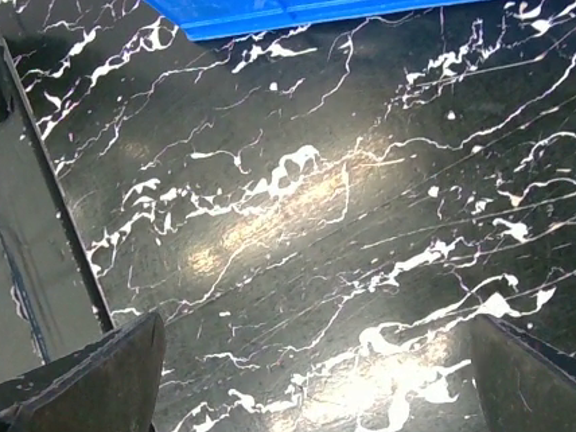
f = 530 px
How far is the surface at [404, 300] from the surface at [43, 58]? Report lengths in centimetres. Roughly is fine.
37 cm
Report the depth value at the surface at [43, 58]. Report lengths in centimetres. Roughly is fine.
47 cm
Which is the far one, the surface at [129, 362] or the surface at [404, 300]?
the surface at [404, 300]
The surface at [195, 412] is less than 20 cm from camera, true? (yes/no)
no
